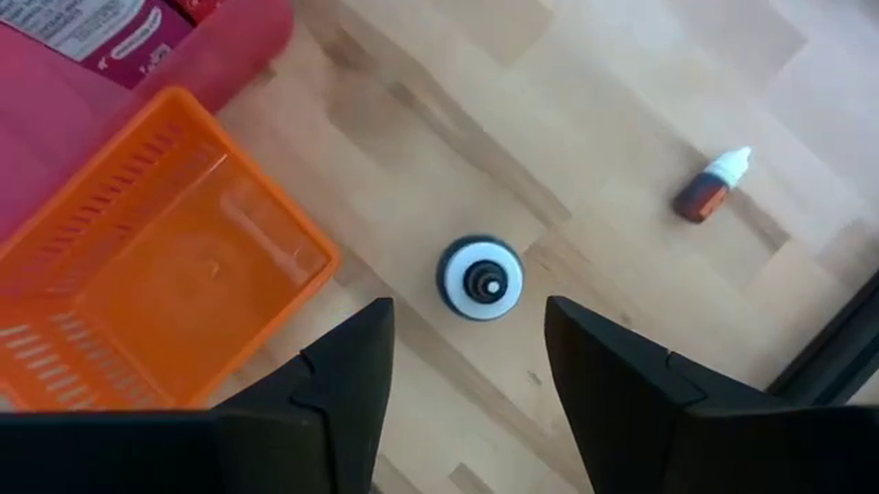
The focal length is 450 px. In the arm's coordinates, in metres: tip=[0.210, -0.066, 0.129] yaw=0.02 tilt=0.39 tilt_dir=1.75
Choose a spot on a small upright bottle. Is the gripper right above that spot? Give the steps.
Small upright bottle: at (478, 279)
Going straight down, the gripper lands at: (476, 302)
Offset right in the image ≈ 0.001 m
Offset up in the image ≈ 0.008 m
Image right, in the arm's axes = (cos(yaw), sin(yaw)) = (cos(0.02), sin(0.02)) = (1.000, 0.020)
Image up, in the arm's axes = (-sin(yaw), cos(yaw)) = (-0.020, 1.000)
Move = offset right × image right + offset up × image up = 0.001 × (1.000, 0.020) + 0.008 × (-0.020, 1.000) = (0.001, 0.008) m
Goal = tip + move = (0.210, -0.066) + (0.001, 0.008) = (0.211, -0.058) m
Distance to move = √(0.001² + 0.008²) = 0.008 m
Lined up (within 0.02 m)? 0.008 < 0.02, so yes
